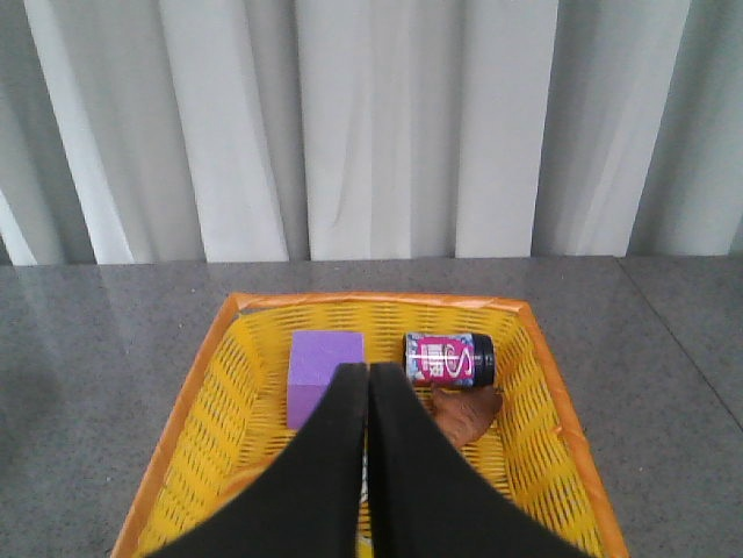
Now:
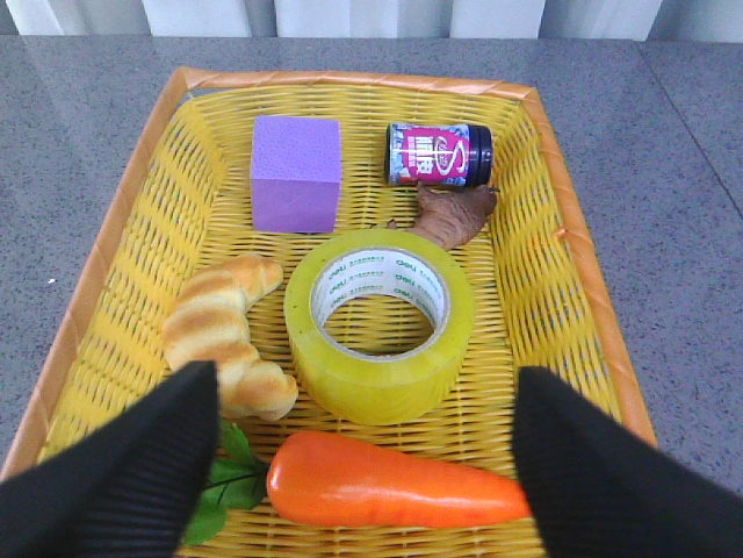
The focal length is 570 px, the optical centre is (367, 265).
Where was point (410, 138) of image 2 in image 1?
[423, 346]
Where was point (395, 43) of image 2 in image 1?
[409, 263]
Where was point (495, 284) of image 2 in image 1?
[506, 479]
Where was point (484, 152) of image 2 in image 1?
[487, 357]
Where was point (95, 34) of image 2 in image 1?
[160, 261]
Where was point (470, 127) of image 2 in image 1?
[474, 335]
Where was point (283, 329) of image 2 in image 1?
hidden
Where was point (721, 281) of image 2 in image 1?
[717, 474]
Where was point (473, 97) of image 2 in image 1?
[475, 310]
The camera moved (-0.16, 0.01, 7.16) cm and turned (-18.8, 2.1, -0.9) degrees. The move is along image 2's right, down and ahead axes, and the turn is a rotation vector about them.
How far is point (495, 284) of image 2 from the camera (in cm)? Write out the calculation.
Match in image 1: (506, 479)
Lens distortion: small
Corrected for the turn = (506, 479) rotated by (18.8, -2.1, 0.9) degrees = (474, 284)
Parallax in x = 474 − 495 = -21 px
Pixels from centre = 474 − 367 = 107 px
Depth = (focal length × move right − pixels from centre × move ahead) ÷ parallax = (570 × (-0.16) − 107 × 7.16) ÷ (-21) = (-91.2 − 766.12) ÷ (-21) = -857.32 ÷ (-21) = 40.8 cm
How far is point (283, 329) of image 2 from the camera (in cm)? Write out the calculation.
Match in image 1: hidden, so can't triangulate
Depth ≈ 37.9 cm
